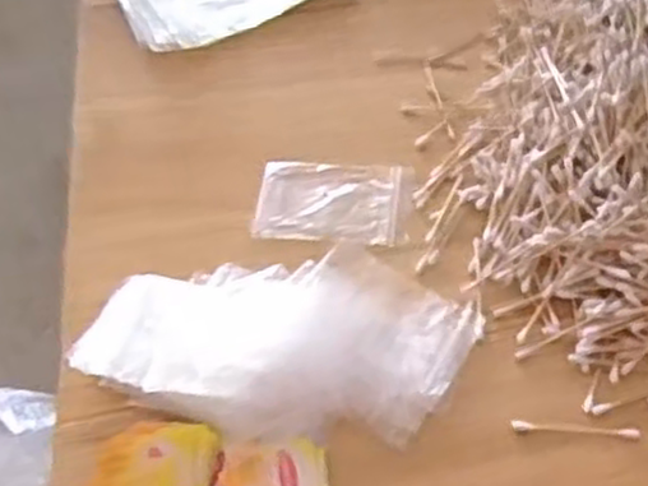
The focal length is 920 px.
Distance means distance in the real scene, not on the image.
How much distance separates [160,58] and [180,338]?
244 millimetres

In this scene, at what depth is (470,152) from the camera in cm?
61.0

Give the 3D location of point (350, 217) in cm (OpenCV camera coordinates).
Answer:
(1.8, -1.7, 59.1)

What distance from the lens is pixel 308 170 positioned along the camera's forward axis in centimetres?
60.9

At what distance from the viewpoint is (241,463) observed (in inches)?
19.16

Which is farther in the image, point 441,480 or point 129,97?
point 129,97

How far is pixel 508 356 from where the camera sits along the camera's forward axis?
52.2 centimetres

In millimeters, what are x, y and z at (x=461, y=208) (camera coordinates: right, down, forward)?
(88, -22, 577)

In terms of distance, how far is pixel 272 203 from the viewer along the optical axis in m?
0.598

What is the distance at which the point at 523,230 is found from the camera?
0.556 metres

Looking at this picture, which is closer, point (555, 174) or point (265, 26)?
point (555, 174)

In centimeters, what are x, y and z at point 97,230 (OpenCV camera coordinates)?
(-13.7, -0.9, 60.4)

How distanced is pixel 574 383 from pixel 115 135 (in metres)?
0.342

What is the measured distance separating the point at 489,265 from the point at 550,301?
4.3 cm

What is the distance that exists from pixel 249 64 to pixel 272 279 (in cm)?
21.0

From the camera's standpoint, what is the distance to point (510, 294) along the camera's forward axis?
1.774 feet

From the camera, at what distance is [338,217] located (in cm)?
59.2

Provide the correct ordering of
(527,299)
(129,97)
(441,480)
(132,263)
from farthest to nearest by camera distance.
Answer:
(129,97)
(132,263)
(527,299)
(441,480)

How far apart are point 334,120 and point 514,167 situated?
14.0cm

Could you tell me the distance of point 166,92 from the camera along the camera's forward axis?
2.169 ft

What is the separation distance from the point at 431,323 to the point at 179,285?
0.480 ft

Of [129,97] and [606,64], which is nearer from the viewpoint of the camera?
[606,64]

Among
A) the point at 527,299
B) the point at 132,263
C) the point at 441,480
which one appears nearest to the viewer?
the point at 441,480
